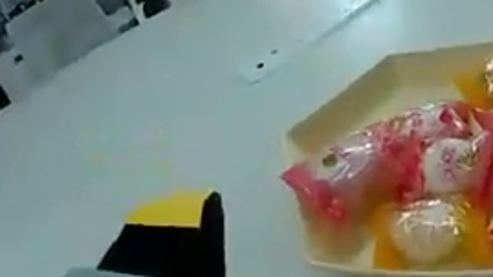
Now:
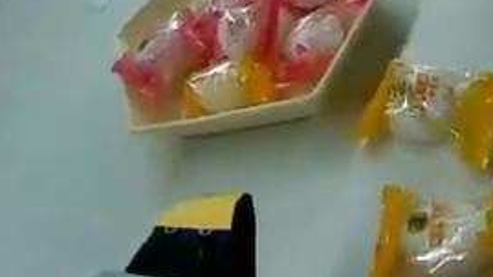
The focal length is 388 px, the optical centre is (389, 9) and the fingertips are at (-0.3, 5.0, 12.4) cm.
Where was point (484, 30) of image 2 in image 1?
out of view
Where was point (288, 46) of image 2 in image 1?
out of view
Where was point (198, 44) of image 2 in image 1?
[397, 174]
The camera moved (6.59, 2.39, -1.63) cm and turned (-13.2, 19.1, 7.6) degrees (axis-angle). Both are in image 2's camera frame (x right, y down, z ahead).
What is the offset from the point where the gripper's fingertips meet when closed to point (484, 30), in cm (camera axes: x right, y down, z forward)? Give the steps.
Match in image 1: out of view, so can't triangulate
Estimated depth: about 23.0 cm
Right of the camera: about 5.8 cm
Down from the camera: about 1.3 cm
Offset = (right, down, depth) - fingertips = (5.8, 1.3, 23.0) - (-0.3, 5.0, 12.4) = (6.1, -3.7, 10.6) cm
Between the fingers? no
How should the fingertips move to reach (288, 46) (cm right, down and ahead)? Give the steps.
Match in image 1: out of view, so can't triangulate
Estimated depth: about 20.3 cm
Right of the camera = (x - centre x) * depth / focal length = (288 - 389) * 20.3 / 388 = -5.3 cm
Down from the camera = (y - centre y) * depth / focal length = (46 - 9) * 20.3 / 388 = 1.9 cm
Offset = (right, down, depth) - fingertips = (-5.3, 1.9, 20.3) - (-0.3, 5.0, 12.4) = (-5.0, -3.1, 7.9) cm
Between the fingers? no
